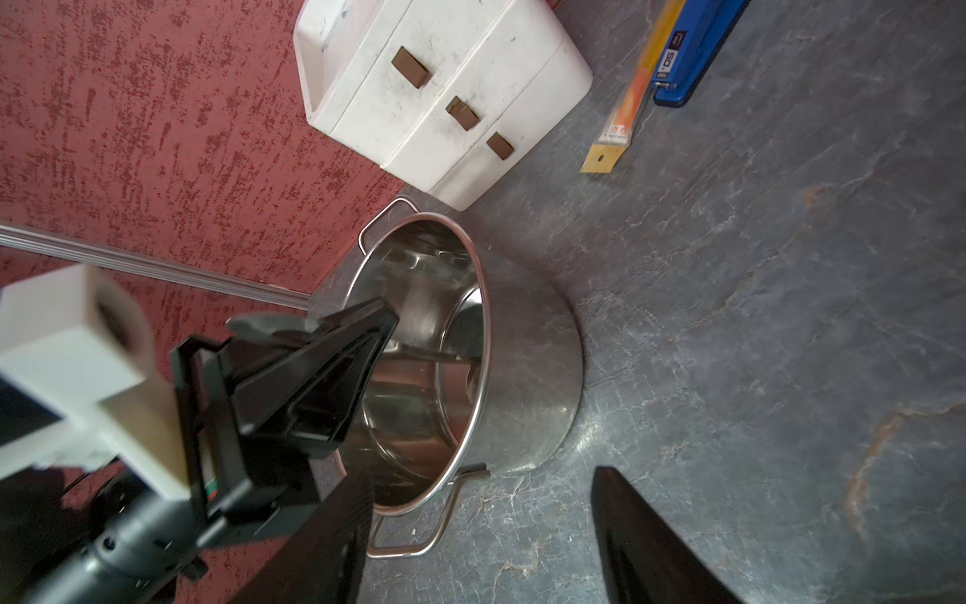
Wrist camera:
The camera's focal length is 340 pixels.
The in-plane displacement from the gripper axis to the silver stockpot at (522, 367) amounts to 3.5 cm right and 8.2 cm down.
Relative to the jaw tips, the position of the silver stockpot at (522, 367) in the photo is higher.
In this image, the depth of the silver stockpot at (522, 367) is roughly 27.5 cm.
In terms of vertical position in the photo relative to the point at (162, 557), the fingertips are further up.
